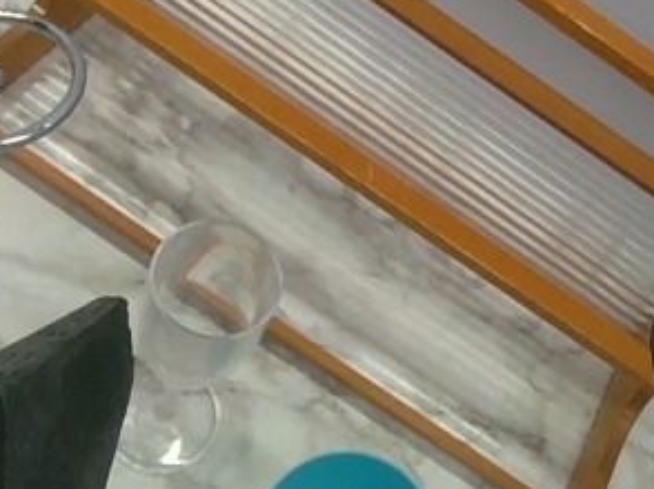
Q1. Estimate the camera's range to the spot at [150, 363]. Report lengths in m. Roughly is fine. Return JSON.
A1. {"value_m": 0.41}

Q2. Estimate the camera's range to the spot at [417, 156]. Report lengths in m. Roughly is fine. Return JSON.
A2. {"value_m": 0.66}

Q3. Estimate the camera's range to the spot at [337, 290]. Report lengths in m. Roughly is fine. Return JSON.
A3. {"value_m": 0.61}

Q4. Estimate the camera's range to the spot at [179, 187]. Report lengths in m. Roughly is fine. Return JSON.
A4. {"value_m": 0.62}

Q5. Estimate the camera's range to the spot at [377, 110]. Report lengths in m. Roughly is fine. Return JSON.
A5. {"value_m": 0.67}

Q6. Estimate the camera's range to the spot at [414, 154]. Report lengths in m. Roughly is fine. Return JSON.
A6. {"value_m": 0.66}

